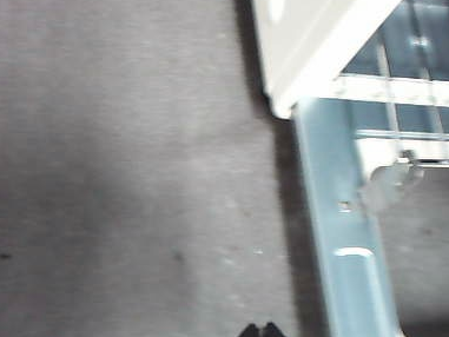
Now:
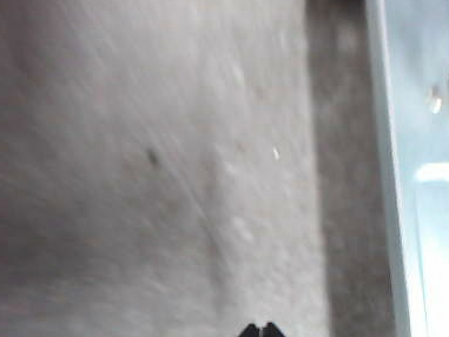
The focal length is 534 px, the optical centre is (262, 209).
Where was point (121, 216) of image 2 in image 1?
[159, 292]
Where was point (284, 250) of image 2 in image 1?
[267, 315]
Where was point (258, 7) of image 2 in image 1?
[244, 163]
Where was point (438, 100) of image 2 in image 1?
[349, 208]
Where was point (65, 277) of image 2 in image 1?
[124, 330]
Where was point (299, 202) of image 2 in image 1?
[277, 282]
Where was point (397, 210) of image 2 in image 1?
[325, 274]
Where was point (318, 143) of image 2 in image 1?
[289, 244]
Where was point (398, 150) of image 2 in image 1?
[323, 238]
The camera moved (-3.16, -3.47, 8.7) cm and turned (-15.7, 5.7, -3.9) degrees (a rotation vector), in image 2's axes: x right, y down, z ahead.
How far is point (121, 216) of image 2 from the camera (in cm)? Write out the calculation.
In image 1: (159, 292)
Lens distortion: small
With the camera's turn undone = (159, 292) rotated by (15.7, -5.7, 3.9) degrees = (102, 136)
Shift in y = 136 - 216 = -80 px
Pixels from centre = 136 - 209 = -73 px
Depth = (focal length · move down - pixels from centre · move ahead) / shift = (534 · (-3.47) - (-73) · 8.7) / (-80) = (-1852.98 - (-635.1)) / (-80) = -1217.88 / (-80) = 15.2 cm
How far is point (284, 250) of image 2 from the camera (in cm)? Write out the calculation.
In image 1: (267, 315)
Lens distortion: small
With the camera's turn undone = (267, 315) rotated by (15.7, -5.7, 3.9) degrees = (212, 166)
Shift in y = 166 - 250 = -84 px
Pixels from centre = 166 - 209 = -43 px
Depth = (focal length · move down - pixels from centre · move ahead) / shift = (534 · (-3.47) - (-43) · 8.7) / (-84) = (-1852.98 - (-374.1)) / (-84) = -1478.88 / (-84) = 17.6 cm
